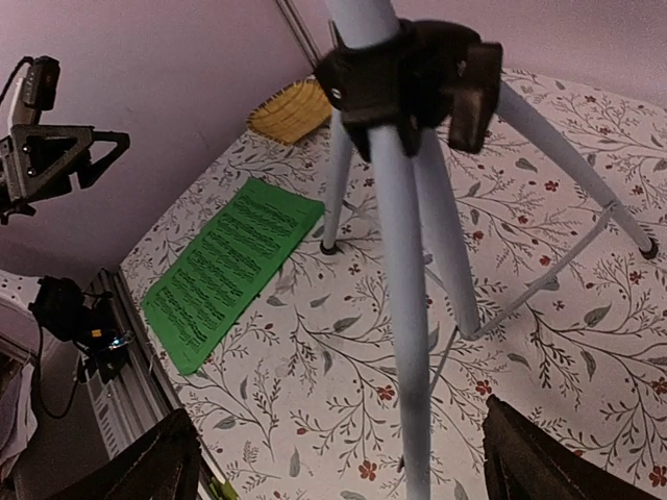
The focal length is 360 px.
jaw tip to the stand located at <397, 75> distance (millimeters): 102
the green page located at <200, 297> camera depth (millimeters): 484
